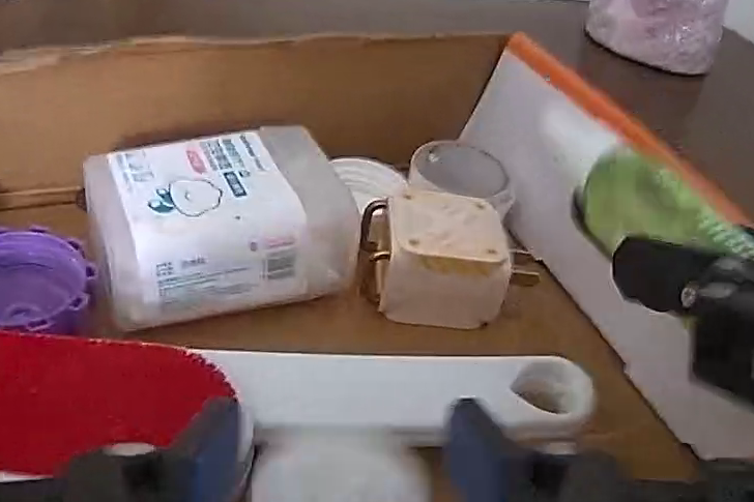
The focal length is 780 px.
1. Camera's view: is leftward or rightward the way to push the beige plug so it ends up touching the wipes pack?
leftward
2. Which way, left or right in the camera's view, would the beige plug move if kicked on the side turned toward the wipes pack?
right
